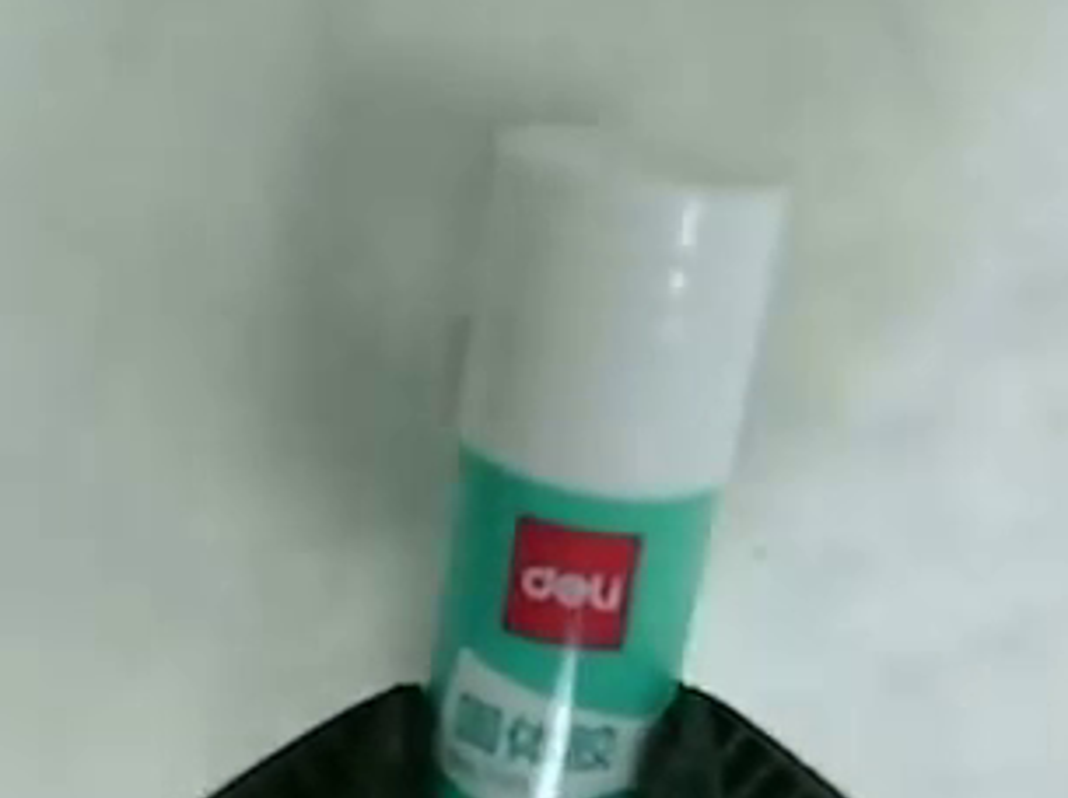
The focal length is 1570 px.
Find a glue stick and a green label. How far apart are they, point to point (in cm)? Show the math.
Glue stick: pixel (625, 274), depth ≈ 11.0 cm
Green label: pixel (569, 596), depth ≈ 12.0 cm
Difference in the image plane ≈ 2.4 cm
Depth difference = 12.0 − 11.0 = 1.0 cm
Distance = √(difference in the image plane² + depth difference²) = √(2.4² + 1.0²) = 2.6 cm
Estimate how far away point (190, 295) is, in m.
0.147
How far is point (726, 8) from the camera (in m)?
0.134
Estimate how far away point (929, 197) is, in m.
0.138
